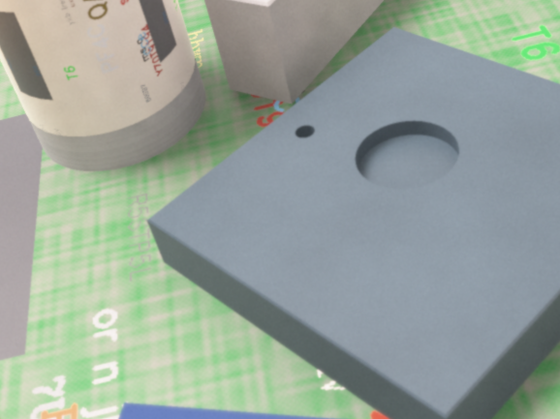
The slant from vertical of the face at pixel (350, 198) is 90°.
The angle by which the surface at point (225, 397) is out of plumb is 90°.
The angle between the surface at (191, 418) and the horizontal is 0°.
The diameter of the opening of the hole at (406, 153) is 2.8 centimetres.
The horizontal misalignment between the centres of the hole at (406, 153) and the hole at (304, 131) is 3.2 centimetres.
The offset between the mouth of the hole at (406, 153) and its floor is 0.5 centimetres.
